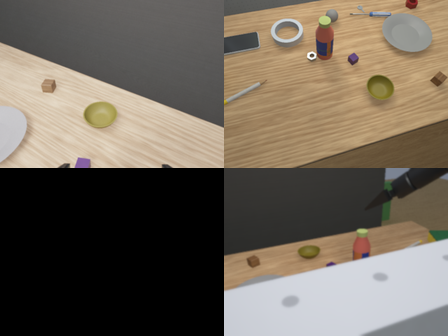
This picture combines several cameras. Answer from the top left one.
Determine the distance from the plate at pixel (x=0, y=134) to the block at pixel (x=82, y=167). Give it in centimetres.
20.3 centimetres
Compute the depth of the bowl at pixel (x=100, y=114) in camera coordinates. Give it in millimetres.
431 millimetres
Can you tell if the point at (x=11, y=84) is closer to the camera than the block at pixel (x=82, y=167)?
No
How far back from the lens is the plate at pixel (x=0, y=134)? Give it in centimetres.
38.4 centimetres
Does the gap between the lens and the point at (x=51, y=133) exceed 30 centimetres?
Yes
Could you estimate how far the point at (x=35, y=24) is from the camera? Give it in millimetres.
973 millimetres
